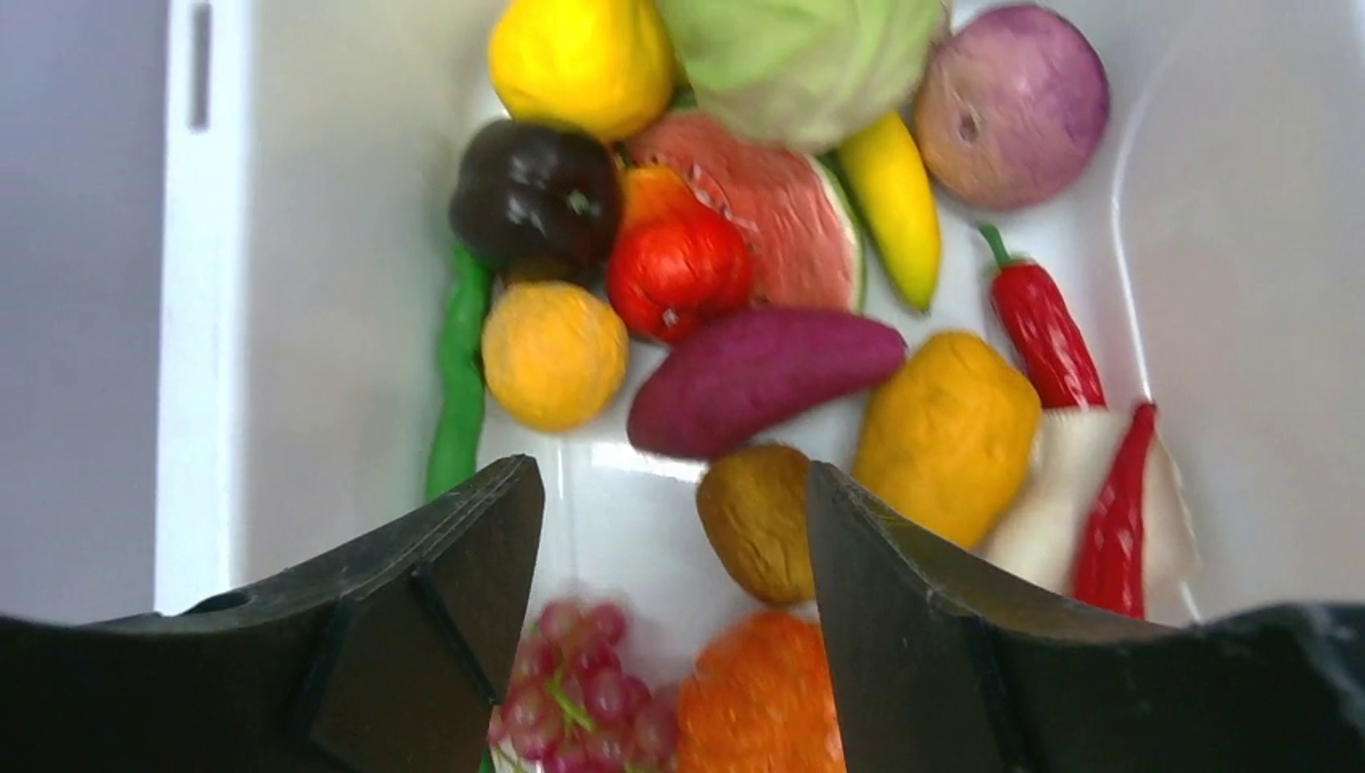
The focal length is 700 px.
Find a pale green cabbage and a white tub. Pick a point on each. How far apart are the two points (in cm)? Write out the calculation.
Pale green cabbage: pixel (804, 68), depth ≈ 21.1 cm
White tub: pixel (1201, 250), depth ≈ 23.0 cm
Difference across the image ≈ 14.5 cm
Depth difference = 23.0 - 21.1 = 1.9 cm
Distance = √(difference across the image² + depth difference²) = √(14.5² + 1.9²) = 14.6 cm
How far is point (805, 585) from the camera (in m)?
0.257
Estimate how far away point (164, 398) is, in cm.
17.7
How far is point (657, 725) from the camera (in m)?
0.254
